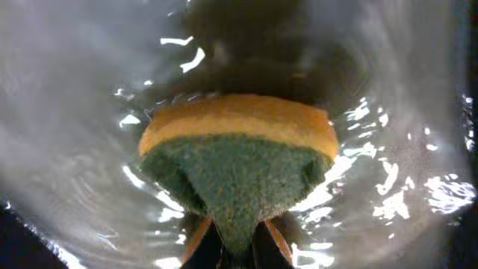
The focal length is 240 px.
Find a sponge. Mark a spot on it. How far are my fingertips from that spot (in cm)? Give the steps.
Where the fingertips would meet: pixel (236, 222), depth ≈ 9.5 cm
Sponge: pixel (237, 150), depth ≈ 7.2 cm
Forward = object depth - fingertip depth = 7.2 - 9.5 = -2.3 cm
Right of the fingertips ≈ 0.1 cm
Down from the fingertips ≈ -3.0 cm
Straight-line distance = √(forward² + right² + down²) = √((-2.3)² + 0.1² + (-3.0)²) = 3.8 cm
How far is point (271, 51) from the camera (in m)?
0.074
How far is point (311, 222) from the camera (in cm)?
10.3
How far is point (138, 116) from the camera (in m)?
0.082
